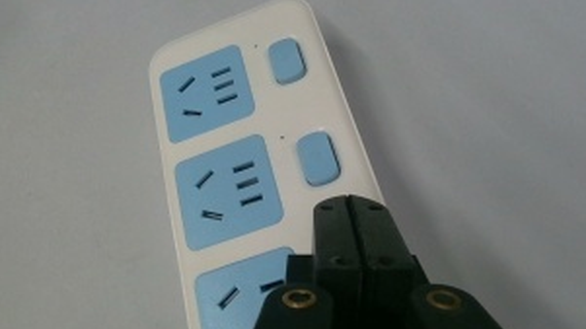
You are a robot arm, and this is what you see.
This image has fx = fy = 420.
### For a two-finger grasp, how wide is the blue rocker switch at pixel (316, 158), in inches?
0.5 in

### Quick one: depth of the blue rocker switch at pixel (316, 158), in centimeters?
13.6 cm

